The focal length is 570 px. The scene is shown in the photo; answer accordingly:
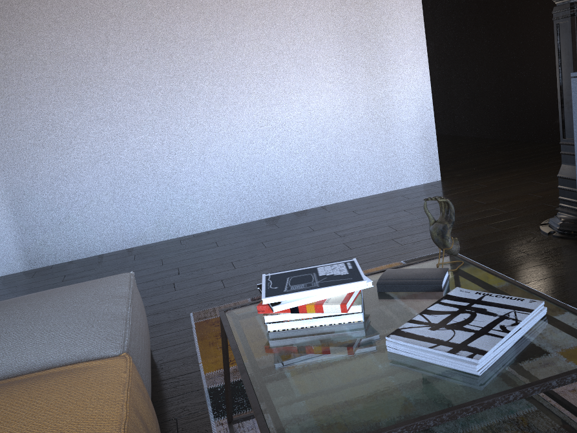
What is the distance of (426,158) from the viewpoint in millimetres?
4845

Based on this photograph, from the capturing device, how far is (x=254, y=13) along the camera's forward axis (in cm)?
431

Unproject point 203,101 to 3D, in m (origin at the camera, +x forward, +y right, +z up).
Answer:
(4.33, -0.64, 0.87)

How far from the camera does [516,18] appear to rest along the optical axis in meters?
5.83

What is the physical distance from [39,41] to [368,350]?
366 cm

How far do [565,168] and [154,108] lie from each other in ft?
9.21

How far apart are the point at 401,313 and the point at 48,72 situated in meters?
3.51

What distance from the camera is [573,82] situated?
2.62 m

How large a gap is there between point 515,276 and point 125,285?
1705 mm

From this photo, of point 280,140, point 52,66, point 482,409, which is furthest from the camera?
point 280,140

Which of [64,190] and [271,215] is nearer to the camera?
[64,190]

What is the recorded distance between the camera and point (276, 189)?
4.59 m

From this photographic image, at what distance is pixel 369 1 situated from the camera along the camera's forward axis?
4493 mm

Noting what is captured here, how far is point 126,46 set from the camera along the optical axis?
13.6 feet

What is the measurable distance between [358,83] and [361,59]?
0.60ft

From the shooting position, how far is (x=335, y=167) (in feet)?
15.3

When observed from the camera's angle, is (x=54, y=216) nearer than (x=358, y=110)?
Yes

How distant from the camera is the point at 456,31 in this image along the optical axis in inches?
274

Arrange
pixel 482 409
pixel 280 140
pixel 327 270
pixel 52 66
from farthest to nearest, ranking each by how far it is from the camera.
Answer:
pixel 280 140 > pixel 52 66 > pixel 327 270 > pixel 482 409

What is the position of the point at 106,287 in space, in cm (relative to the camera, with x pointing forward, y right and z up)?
(222, -71, -27)

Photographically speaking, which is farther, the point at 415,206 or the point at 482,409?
the point at 415,206

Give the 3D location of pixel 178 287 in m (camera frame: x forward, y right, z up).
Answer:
(3.26, -0.63, -0.40)

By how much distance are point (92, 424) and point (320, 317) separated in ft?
1.89
